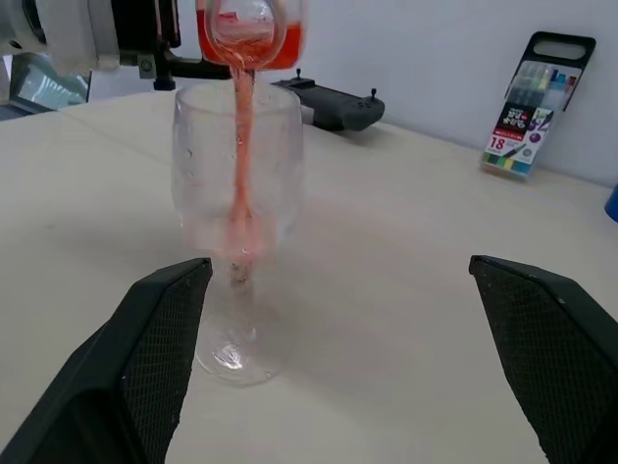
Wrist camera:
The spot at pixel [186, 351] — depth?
I'd say 82 millimetres.
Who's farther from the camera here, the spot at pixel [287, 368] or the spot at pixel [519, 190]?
The spot at pixel [519, 190] sits farther back.
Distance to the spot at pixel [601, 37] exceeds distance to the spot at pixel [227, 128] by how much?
The gap is 336 millimetres.
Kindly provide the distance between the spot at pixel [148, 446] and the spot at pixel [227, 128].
approx 134 millimetres
